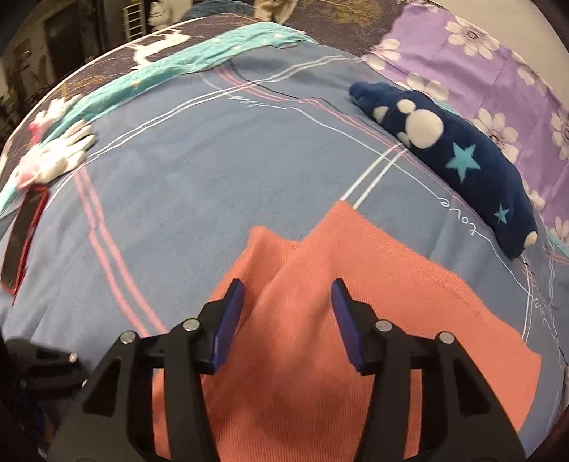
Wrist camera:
[request] Would you say the salmon-pink small garment at pixel (394, 283) sits under 7.8 centimeters away from the camera? Yes or no?
[reply] no
[request] In this image, which is closer: the spot at pixel (177, 70) or pixel (342, 78)?
[reply] spot at pixel (177, 70)
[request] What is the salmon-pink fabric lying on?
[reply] A blue-grey striped sheet
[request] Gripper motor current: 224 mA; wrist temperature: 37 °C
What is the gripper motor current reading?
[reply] 224 mA
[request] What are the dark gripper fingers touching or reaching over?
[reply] A salmon-pink piece of fabric
[request] Where along the depth axis is the blue-grey striped bedsheet at pixel (213, 170), counting from the camera? Use centimeters. Just the number.
[reply] 20.2
[request] Measure how far the blue-grey striped bedsheet at pixel (213, 170) and the salmon-pink small garment at pixel (394, 283) are from each other. Use centimeters. Just the number.
[reply] 18.8
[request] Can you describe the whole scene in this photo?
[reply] A dark robot gripper reaches over salmon-pink fabric spread on a blue-grey sheet with white and pink stripes. A navy item with white spots and teal stars lies nearby, next to purple cloth with a pale flower print. A dark, phone-like object with a red edge is at the left, and more items are partly visible at the top.
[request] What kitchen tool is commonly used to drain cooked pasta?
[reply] A colander
